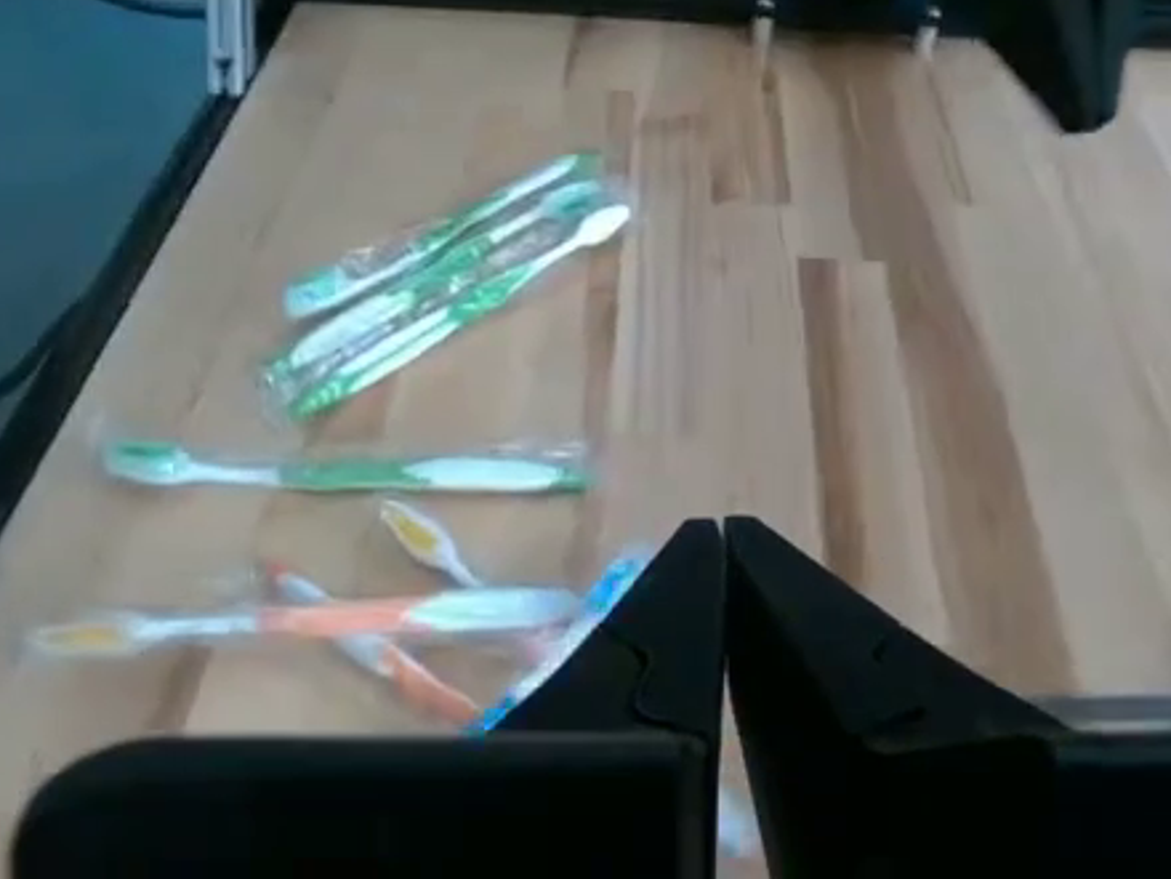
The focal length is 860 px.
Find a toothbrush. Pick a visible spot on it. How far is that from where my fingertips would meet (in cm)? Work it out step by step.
Where the fingertips would meet: pixel (733, 547), depth ~ 10.9 cm
Toothbrush: pixel (158, 464), depth ~ 33.3 cm
Forward = object depth - fingertip depth = 33.3 - 10.9 = 22.4 cm
Right of the fingertips ~ -20.2 cm
Down from the fingertips ~ 0.6 cm
Straight-line distance = sqrt(forward**2 + right**2 + down**2) = sqrt(22.4**2 + (-20.2)**2 + 0.6**2) = 30.2 cm
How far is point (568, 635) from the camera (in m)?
0.30
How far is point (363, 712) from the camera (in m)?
0.29
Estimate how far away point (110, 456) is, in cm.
33.6
